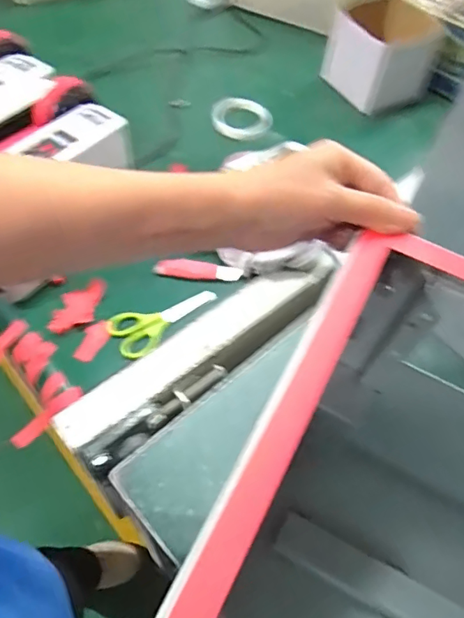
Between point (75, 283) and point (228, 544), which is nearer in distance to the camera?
point (228, 544)

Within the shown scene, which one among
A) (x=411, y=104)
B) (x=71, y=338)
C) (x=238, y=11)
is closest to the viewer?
(x=71, y=338)

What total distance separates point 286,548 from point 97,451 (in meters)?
0.207

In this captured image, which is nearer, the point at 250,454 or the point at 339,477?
the point at 250,454

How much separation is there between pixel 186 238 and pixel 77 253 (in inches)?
2.36

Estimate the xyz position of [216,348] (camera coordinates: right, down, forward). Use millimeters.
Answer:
(-18, 45, 576)

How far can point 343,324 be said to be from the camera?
0.250 m

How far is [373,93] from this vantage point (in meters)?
0.835

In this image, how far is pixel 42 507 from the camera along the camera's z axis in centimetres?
128.3

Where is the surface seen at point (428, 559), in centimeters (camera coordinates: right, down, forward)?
(18.7, 23.8, 47.6)

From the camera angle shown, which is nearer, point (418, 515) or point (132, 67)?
point (418, 515)

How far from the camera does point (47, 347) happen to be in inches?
22.67

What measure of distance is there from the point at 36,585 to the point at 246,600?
0.185 meters

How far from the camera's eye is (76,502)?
4.292 ft

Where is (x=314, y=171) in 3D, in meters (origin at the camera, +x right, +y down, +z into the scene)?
(0.044, -0.074, 0.268)

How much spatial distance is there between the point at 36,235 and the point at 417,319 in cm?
23.6

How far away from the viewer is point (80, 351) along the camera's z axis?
1.861 feet

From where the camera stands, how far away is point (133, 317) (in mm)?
595

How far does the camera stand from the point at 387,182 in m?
0.291

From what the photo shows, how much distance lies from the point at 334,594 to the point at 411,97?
781mm

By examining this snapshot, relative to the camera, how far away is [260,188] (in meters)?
0.267

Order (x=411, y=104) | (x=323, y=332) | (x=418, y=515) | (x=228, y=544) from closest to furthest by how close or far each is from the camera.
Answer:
(x=228, y=544) < (x=323, y=332) < (x=418, y=515) < (x=411, y=104)
